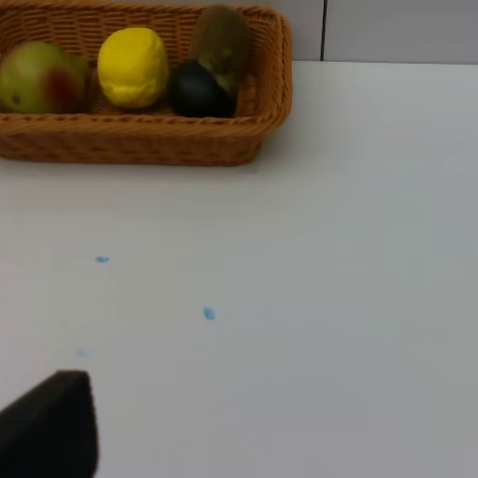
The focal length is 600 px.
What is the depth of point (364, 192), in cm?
52.9
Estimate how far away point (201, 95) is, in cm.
53.1
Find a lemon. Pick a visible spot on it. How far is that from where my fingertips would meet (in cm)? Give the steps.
Where the fingertips would meet: at (329, 395), depth: about 12.0 cm
Lemon: at (131, 57), depth: about 53.8 cm
Ahead = object depth - fingertip depth = 53.8 - 12.0 = 41.8 cm
Right of the fingertips: about -16.0 cm
Down from the fingertips: about -19.5 cm
Total distance = sqrt(ahead^2 + right^2 + down^2) = sqrt(41.8^2 + (-16.0)^2 + (-19.5)^2) = 48.8 cm
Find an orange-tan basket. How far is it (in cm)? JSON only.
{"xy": [105, 133], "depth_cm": 48.4}
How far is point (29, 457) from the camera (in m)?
0.095
